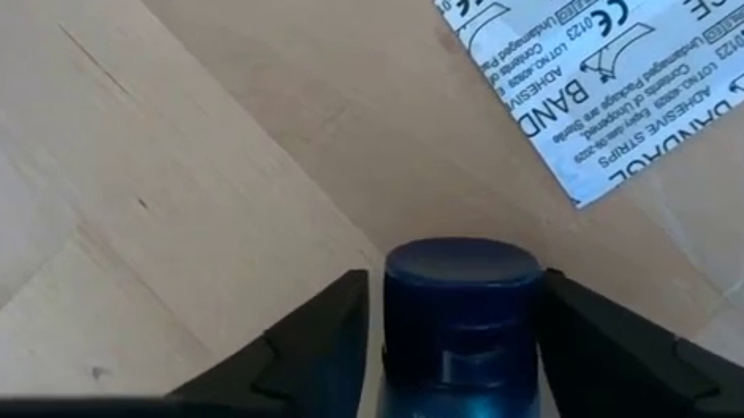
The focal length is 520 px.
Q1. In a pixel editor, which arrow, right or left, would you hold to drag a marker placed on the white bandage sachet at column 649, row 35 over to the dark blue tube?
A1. Left

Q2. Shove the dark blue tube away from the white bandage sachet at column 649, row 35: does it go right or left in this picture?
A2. Left

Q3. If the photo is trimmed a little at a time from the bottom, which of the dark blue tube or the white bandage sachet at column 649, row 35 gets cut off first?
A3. The dark blue tube

